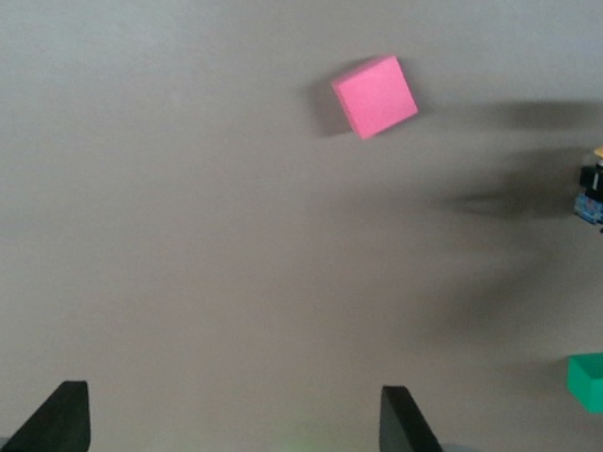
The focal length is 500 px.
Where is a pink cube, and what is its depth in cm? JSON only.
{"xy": [374, 95], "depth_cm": 47.5}
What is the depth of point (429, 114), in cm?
53.8
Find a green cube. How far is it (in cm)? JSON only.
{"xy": [599, 380], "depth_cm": 59.0}
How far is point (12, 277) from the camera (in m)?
0.613
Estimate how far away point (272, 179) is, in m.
0.566
